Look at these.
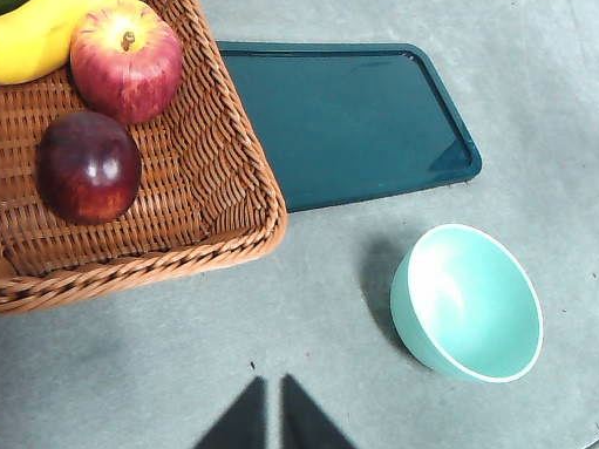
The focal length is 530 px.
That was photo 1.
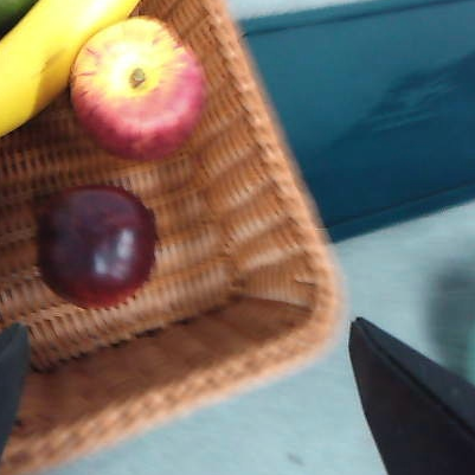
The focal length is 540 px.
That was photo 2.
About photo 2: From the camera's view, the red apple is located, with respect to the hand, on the left.
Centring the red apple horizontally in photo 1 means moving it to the right.
